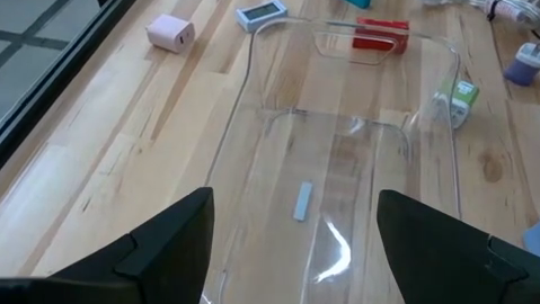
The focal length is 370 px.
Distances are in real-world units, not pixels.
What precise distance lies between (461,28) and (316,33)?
0.20 meters

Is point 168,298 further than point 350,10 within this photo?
No

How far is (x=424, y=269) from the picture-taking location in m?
0.08

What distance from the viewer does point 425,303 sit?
82 millimetres

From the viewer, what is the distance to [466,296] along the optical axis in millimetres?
68

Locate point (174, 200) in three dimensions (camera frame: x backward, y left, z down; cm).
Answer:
(-34.7, 9.1, 4.7)

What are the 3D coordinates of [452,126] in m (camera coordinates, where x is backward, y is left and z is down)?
(-0.381, -0.190, -0.027)

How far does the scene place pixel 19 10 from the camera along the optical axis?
222.7cm

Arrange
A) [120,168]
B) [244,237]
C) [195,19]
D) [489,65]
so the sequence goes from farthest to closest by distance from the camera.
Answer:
[195,19], [489,65], [120,168], [244,237]

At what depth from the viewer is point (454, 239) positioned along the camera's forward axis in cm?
7.3

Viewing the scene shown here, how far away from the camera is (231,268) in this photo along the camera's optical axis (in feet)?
1.01

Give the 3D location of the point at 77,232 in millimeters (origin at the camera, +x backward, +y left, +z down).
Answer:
(-331, 177, 74)

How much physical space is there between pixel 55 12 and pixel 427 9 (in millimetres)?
2377

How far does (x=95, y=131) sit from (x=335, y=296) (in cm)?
30.0

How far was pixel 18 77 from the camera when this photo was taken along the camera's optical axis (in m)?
1.85

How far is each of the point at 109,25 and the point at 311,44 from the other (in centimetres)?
28.3

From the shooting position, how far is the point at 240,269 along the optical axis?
1.009ft

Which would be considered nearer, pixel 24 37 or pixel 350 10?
pixel 350 10

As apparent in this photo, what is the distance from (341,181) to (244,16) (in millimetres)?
271

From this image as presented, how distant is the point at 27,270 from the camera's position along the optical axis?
0.31m

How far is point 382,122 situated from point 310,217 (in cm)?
14.2

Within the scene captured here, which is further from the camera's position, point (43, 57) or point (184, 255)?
point (43, 57)

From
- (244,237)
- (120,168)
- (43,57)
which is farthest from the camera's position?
(43,57)
